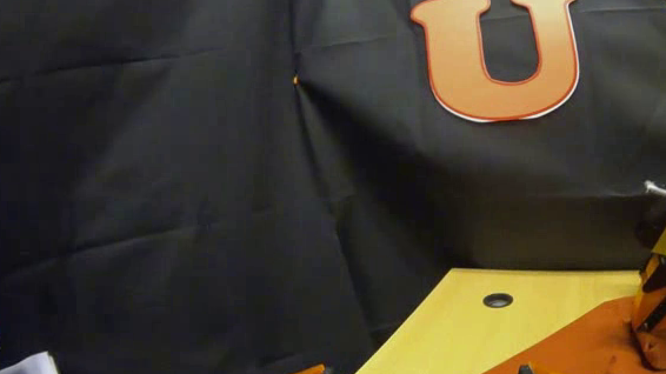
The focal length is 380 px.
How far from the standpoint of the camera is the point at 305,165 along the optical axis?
0.802 metres

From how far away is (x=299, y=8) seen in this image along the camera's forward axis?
29.52 inches

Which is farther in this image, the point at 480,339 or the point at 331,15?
the point at 331,15

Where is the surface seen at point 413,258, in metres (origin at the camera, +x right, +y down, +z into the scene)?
(0.180, 0.183, 0.823)

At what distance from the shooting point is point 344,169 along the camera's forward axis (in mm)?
804

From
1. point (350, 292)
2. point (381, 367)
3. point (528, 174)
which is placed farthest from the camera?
point (350, 292)

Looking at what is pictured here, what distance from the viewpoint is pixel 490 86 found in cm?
60.9

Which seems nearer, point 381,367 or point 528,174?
point 381,367

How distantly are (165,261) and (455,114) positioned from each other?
2.066 feet

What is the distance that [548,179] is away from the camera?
1.905 ft

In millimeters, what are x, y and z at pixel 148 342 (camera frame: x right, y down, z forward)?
(-406, 340, 654)

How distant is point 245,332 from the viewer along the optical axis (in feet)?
2.414

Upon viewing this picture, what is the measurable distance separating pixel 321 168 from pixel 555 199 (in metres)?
0.478

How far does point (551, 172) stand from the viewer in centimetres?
57.6

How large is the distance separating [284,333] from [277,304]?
0.082 m

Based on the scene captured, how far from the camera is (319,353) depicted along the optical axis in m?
0.793

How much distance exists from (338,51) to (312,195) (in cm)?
34.8

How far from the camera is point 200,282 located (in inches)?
27.53

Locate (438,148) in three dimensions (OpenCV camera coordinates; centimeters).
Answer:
(19.4, -8.3, 68.1)

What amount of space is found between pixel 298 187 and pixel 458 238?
1.185 feet

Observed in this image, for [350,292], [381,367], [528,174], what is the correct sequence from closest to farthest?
[381,367] < [528,174] < [350,292]

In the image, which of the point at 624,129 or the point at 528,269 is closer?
the point at 624,129

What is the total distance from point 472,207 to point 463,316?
255mm
